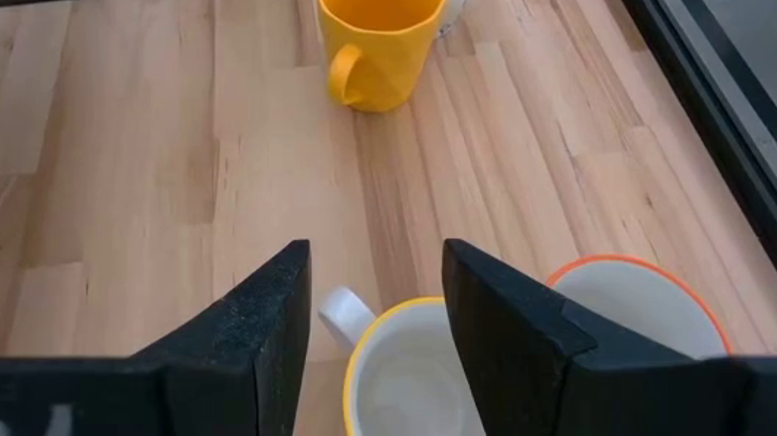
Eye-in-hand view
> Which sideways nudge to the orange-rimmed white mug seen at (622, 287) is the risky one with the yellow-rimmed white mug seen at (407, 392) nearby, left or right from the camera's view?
left
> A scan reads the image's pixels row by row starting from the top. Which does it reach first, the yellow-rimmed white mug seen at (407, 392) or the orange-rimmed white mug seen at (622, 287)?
the orange-rimmed white mug
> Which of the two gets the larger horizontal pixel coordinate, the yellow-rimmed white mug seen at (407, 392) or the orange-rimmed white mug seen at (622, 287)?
the orange-rimmed white mug
